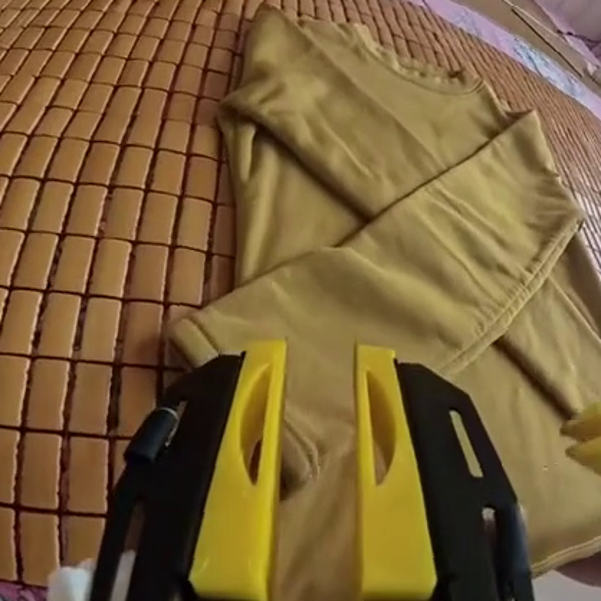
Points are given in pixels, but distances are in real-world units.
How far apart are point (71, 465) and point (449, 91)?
1.912ft

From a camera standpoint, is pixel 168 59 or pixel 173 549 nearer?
pixel 173 549

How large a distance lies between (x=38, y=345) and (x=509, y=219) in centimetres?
43.9

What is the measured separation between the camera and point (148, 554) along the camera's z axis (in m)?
0.060

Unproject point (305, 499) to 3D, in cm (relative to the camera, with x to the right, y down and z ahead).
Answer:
(0.2, 11.3, 21.3)

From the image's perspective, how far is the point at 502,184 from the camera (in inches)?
17.00

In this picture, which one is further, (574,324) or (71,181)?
(574,324)

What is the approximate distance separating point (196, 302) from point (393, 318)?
5.38 inches

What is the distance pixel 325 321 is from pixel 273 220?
3.27 inches

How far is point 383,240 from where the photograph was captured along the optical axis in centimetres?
31.0

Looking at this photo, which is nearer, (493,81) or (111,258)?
(111,258)

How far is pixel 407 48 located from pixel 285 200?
1.393 ft

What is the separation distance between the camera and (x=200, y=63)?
350 mm

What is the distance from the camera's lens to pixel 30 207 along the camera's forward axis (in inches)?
9.31

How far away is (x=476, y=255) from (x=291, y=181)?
17.8 cm

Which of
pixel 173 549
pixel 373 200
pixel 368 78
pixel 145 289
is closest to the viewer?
pixel 173 549

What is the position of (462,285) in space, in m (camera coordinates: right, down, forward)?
(0.135, -0.014, 0.323)

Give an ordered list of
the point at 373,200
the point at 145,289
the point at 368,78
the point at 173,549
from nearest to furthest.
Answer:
the point at 173,549 → the point at 145,289 → the point at 373,200 → the point at 368,78

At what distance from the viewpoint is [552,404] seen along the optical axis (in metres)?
0.314

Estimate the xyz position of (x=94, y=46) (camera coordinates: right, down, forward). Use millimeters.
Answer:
(-197, -245, 320)

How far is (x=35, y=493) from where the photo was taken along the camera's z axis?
170 mm

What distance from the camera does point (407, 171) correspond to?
1.207 ft

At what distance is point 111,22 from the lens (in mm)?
342
